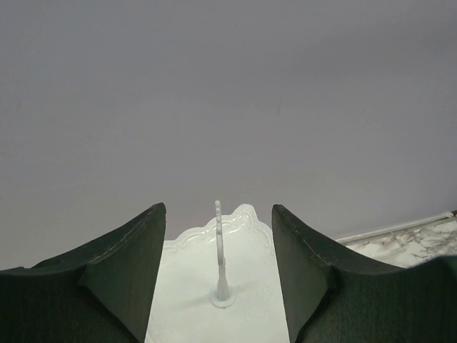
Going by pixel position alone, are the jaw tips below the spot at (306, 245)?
No.
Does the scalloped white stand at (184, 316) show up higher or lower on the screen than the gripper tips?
In the picture, the scalloped white stand at (184, 316) appears lower than the gripper tips.
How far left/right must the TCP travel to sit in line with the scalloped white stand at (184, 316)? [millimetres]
Best guess: 32 mm left.
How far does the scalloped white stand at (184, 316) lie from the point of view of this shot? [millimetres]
Roughly 233 mm.
